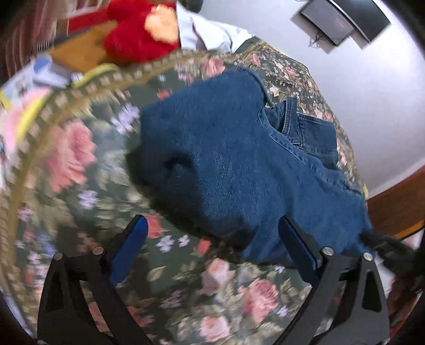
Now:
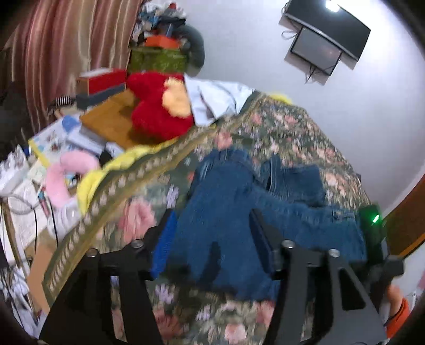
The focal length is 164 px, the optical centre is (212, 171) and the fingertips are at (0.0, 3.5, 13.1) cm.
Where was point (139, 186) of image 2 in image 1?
[82, 103]
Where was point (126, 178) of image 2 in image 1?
[69, 96]
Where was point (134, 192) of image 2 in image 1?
[73, 110]
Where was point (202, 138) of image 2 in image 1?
[187, 59]
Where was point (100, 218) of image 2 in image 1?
[31, 158]
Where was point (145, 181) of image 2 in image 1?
[93, 94]
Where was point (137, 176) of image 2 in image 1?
[87, 93]
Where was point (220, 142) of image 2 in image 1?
[209, 69]
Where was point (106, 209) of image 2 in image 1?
[38, 142]
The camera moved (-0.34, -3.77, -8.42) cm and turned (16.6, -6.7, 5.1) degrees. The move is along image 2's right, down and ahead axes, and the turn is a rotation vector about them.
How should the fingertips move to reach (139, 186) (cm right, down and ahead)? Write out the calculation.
Same point in image 1: (82, 103)
Lens distortion: too large to triangulate
Estimated depth ≈ 20.8 cm
Right of the camera ≈ -10.0 cm
Down from the camera ≈ 2.2 cm
Offset = (right, down, depth) - fingertips = (-10.0, 2.2, 20.8) - (0.0, 3.5, 13.1) = (-10.0, -1.3, 7.7) cm
Would closing now pinch that exact spot? no
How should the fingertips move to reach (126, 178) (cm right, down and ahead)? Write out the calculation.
Same point in image 1: (69, 96)
Lens distortion: too large to triangulate
Estimated depth ≈ 20.9 cm
Right of the camera ≈ -12.2 cm
Down from the camera ≈ 1.0 cm
Offset = (right, down, depth) - fingertips = (-12.2, 1.0, 20.9) - (0.0, 3.5, 13.1) = (-12.2, -2.5, 7.8) cm
Would closing now pinch that exact spot? no
